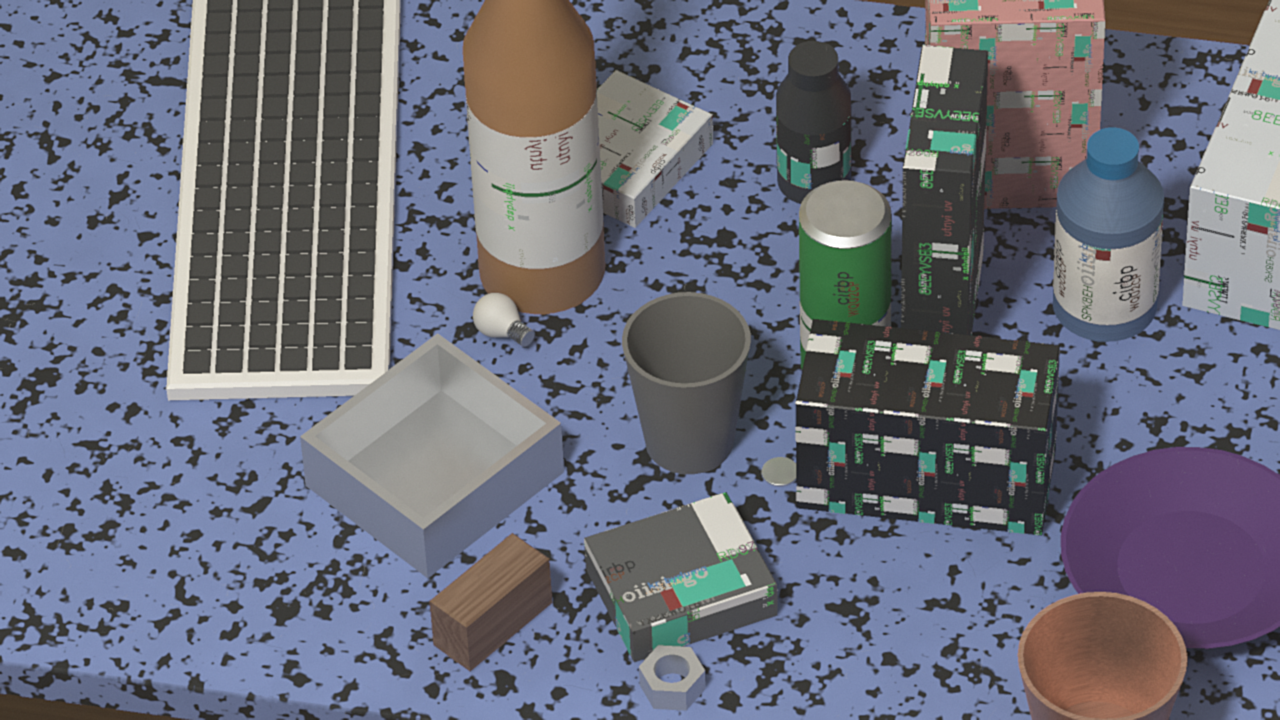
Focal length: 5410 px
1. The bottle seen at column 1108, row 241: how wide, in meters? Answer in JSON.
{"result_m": 0.06}
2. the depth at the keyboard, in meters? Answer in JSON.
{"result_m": 3.27}
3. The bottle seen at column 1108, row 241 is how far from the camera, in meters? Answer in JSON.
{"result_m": 3.13}
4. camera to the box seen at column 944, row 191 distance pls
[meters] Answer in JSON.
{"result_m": 3.06}
